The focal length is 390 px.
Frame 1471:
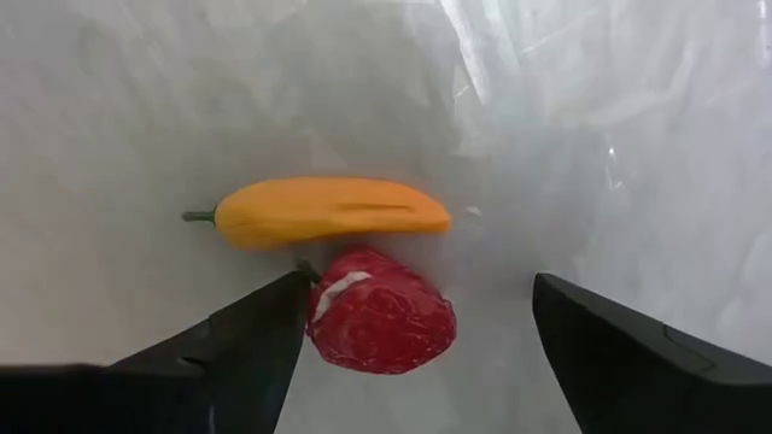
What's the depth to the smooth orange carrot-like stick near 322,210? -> Approximately 9.3 centimeters
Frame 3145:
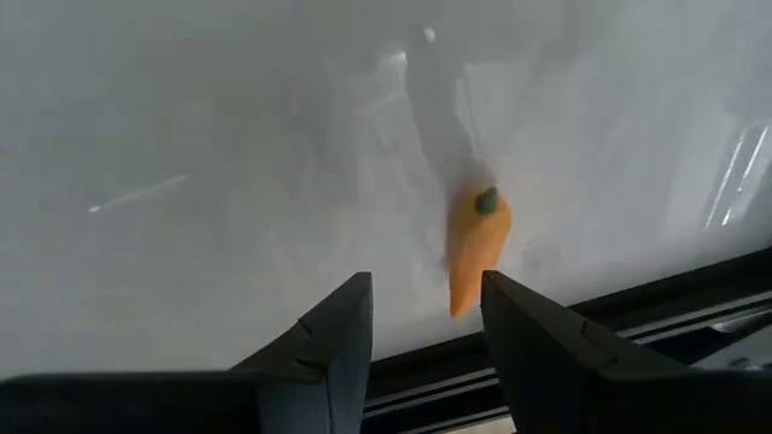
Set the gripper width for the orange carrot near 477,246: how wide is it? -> Approximately 1.9 centimeters
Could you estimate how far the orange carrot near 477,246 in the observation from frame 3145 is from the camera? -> Approximately 13.9 centimeters
